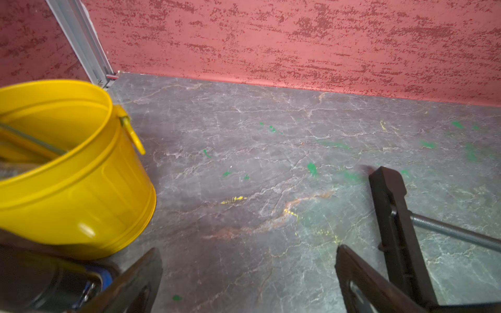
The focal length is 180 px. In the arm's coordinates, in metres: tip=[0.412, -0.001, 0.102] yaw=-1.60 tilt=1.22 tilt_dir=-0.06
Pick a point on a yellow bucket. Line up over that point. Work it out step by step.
Yellow bucket: at (81, 189)
Spot straight below the gripper: (238, 285)
Gap right in the picture ~ -0.107 m
Gap up in the picture ~ 0.034 m
Picture right, in the arm's axes = (cos(yaw), sin(yaw)) = (cos(-1.60), sin(-1.60)) = (-0.029, -1.000)
Picture up, in the arm's axes = (-sin(yaw), cos(yaw)) = (1.000, -0.029)
Move = gap right * picture right + gap up * picture up = -0.107 * (-0.029, -1.000) + 0.034 * (1.000, -0.029) = (0.037, 0.106) m
Target = tip + move = (0.412, -0.001) + (0.037, 0.106) = (0.449, 0.105) m
Length of the move = sqrt(0.037**2 + 0.106**2) = 0.112 m
Lined up before the move (within 0.02 m)? 0.112 >= 0.02, so no
